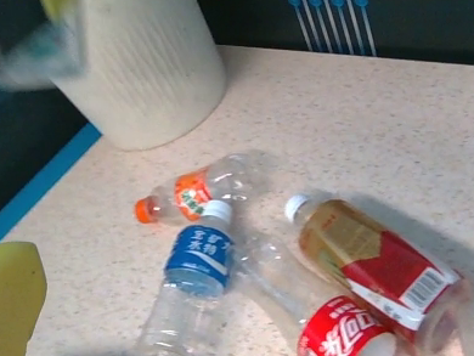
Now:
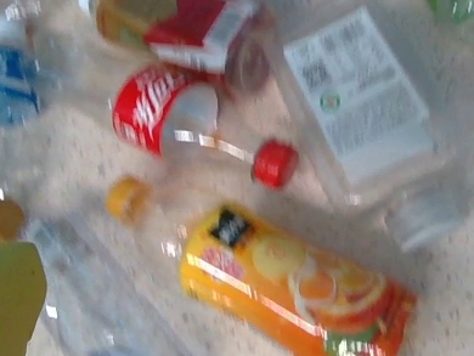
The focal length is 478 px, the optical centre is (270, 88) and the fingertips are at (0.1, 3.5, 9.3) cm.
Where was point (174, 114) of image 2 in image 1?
out of view
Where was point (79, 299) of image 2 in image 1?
out of view
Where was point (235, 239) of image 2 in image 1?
out of view
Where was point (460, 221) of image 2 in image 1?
out of view
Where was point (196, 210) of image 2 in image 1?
out of view
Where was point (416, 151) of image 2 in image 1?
out of view
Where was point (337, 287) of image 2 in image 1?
out of view
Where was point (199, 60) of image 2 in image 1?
[394, 310]
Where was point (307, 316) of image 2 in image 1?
out of view
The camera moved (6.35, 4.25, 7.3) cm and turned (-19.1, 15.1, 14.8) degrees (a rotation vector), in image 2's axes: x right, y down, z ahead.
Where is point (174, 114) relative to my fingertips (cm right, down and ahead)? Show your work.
Same point in image 1: out of view, so can't triangulate
Depth by eye ≈ 31.1 cm
Right of the camera = (x - centre x) · depth / focal length = (174 - 270) · 31.1 / 478 = -6.2 cm
Down from the camera = (y - centre y) · depth / focal length = (114 - 88) · 31.1 / 478 = 1.7 cm
Offset = (right, down, depth) - fingertips = (-6.2, 1.7, 31.1) - (0.1, 3.5, 9.3) = (-6.3, -1.8, 21.8) cm
Between the fingers? no
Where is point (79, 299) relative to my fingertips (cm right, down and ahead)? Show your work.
Same point in image 1: out of view, so can't triangulate
Depth by eye ≈ 29.9 cm
Right of the camera ≈ -12.1 cm
Down from the camera ≈ 13.4 cm
Offset = (right, down, depth) - fingertips = (-12.1, 13.4, 29.9) - (0.1, 3.5, 9.3) = (-12.2, 9.9, 20.6) cm
Between the fingers? no
